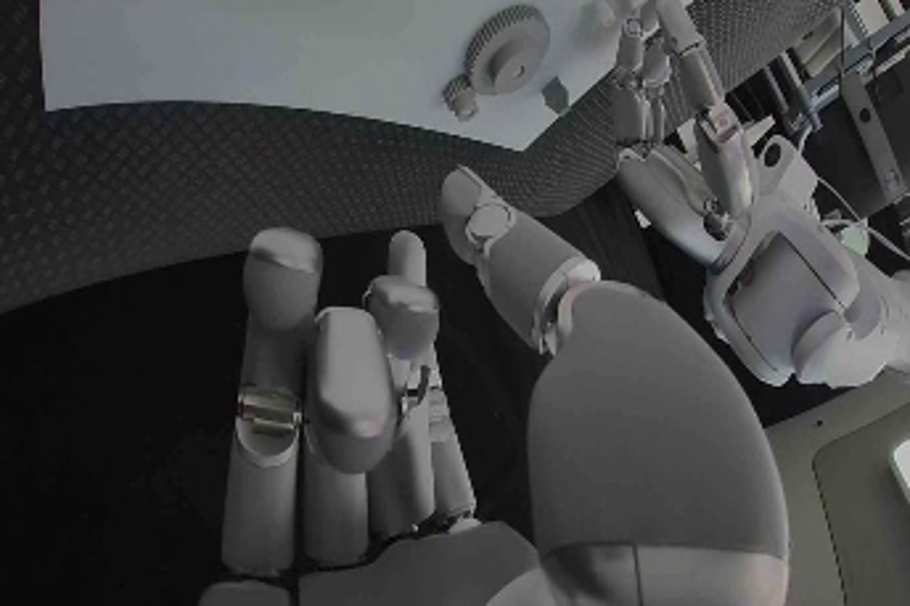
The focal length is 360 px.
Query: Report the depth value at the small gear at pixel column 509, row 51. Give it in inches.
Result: 7.6 in
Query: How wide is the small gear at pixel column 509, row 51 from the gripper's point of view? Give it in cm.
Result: 5.7 cm
